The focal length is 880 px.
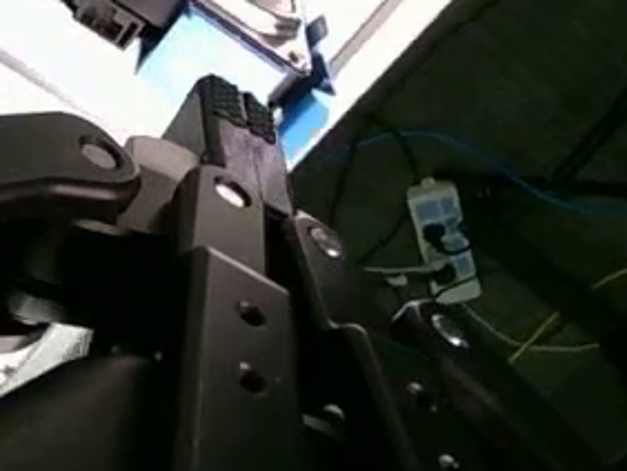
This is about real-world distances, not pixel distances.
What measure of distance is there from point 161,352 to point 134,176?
0.03 meters

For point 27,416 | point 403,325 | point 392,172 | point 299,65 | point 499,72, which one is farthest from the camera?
point 392,172

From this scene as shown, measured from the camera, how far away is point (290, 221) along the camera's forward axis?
13.2cm

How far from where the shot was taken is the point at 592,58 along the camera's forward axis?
1.27m

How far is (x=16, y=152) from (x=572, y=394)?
1651 millimetres

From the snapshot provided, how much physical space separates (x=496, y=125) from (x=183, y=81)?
1185 millimetres

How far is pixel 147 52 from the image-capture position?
18.5cm

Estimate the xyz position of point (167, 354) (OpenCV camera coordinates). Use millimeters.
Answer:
(-15, 12, 92)

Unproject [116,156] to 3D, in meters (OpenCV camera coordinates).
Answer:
(-0.026, -0.011, 0.115)

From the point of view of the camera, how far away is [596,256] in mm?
1476

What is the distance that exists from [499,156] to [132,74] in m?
1.06

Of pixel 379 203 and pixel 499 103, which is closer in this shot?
pixel 499 103

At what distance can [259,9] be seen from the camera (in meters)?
0.19

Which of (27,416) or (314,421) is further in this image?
(314,421)

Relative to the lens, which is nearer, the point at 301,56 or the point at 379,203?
the point at 301,56

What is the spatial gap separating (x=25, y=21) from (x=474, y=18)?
3.200 ft

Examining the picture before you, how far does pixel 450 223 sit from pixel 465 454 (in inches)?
52.24

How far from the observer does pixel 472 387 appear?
0.12 m

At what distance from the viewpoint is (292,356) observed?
9.4 cm

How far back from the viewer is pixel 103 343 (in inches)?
4.35

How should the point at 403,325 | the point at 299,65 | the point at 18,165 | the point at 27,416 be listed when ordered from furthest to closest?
the point at 299,65 → the point at 403,325 → the point at 18,165 → the point at 27,416

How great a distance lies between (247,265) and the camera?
4.36 inches

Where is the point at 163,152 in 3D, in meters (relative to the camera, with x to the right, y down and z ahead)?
(-0.023, -0.013, 0.135)
